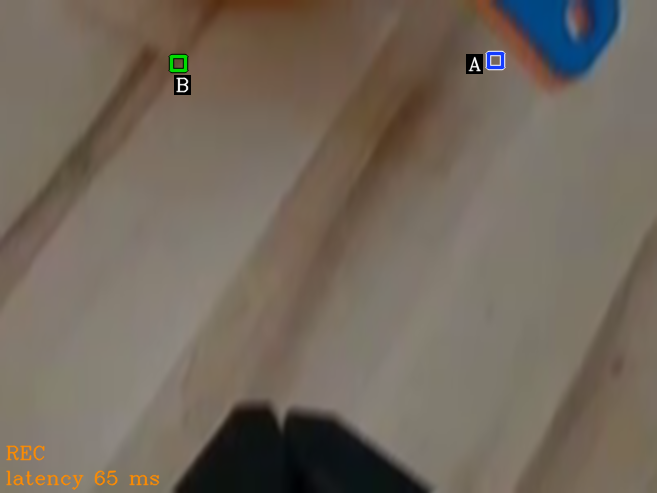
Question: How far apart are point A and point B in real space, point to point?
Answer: The distance of point A from point B is about 9.2 centimeters.

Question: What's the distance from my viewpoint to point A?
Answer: In this image, the depth of point A is roughly 31.3 centimeters.

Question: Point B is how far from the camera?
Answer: The distance from the camera to point B is 28.3 centimeters.

